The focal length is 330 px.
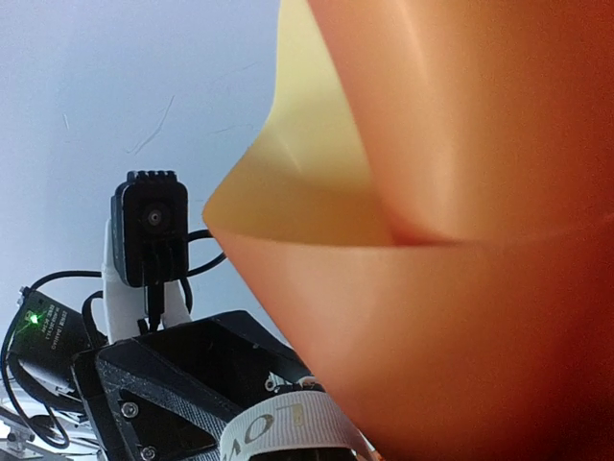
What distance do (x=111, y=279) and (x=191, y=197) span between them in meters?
0.385

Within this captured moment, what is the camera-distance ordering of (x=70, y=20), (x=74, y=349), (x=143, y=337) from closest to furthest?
(x=143, y=337), (x=74, y=349), (x=70, y=20)

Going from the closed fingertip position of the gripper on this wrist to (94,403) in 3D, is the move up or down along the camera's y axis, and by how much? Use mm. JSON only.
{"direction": "down", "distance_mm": 31}

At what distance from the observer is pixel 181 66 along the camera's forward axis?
483 mm

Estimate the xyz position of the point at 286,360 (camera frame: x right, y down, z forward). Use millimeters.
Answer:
(-6, 53, 129)

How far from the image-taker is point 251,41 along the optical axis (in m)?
0.498

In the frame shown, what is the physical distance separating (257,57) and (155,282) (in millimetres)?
475

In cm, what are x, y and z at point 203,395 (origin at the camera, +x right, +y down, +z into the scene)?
(-3.1, 5.3, 9.5)

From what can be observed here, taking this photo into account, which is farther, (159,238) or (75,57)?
(75,57)

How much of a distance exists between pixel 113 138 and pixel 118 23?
216 millimetres

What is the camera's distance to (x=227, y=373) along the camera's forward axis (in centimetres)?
15.3

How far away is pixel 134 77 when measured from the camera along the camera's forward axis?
1.545 ft

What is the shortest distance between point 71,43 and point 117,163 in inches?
10.17

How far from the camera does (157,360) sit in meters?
0.110

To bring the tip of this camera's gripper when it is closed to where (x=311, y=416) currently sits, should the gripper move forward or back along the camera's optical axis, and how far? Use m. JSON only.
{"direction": "back", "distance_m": 0.019}

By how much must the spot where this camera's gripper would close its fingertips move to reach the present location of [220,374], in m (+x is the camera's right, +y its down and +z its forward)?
(-0.043, 0.022, 0.062)

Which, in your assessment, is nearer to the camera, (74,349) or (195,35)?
(74,349)

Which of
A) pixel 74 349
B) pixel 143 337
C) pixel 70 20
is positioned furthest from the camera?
pixel 70 20

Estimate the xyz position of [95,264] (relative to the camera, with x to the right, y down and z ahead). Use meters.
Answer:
(-0.365, 0.060, 0.512)

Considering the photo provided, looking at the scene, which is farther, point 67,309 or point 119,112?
point 119,112

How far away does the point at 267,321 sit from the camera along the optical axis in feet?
1.892

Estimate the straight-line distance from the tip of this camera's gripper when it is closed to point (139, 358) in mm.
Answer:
66

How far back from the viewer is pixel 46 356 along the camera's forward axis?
0.155 meters

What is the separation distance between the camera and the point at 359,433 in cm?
6.9

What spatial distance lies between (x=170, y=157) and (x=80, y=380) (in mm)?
443

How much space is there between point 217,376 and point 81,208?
49.2cm

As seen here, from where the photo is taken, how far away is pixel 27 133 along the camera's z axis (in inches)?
17.59
